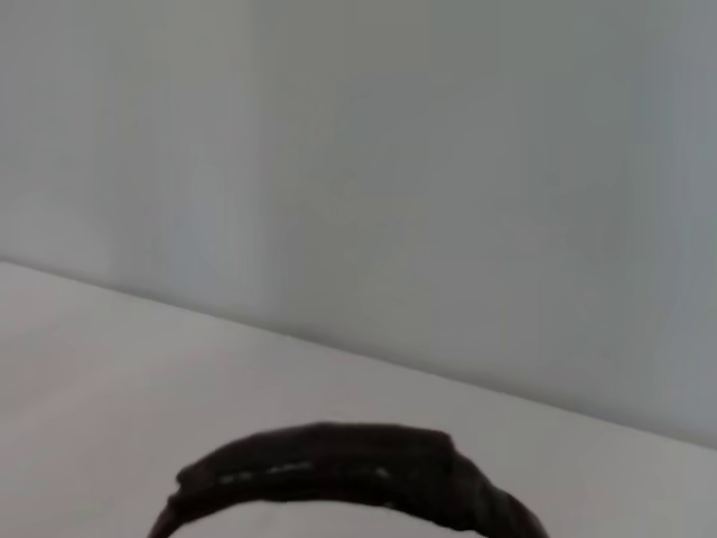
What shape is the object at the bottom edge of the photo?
It is curved like an arch.
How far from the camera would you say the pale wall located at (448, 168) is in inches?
17.2 in or so.
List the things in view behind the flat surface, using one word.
Wall
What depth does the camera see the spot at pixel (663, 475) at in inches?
15.2 in, roughly.
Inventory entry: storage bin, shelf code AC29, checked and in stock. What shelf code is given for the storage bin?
Shelf code AC29
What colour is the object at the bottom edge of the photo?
It is very dark, close to black.
